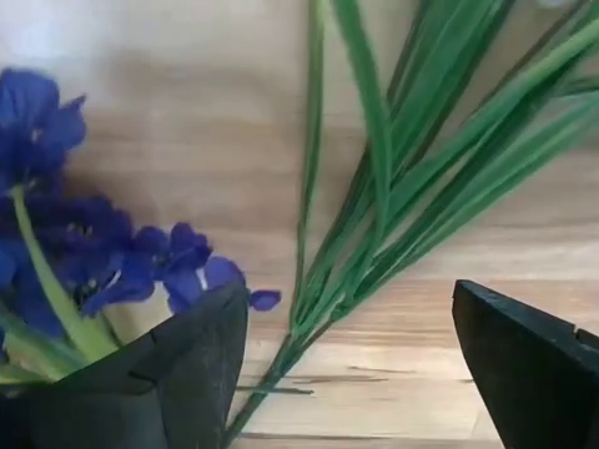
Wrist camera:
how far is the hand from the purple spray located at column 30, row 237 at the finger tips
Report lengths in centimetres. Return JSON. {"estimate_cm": 8.7}
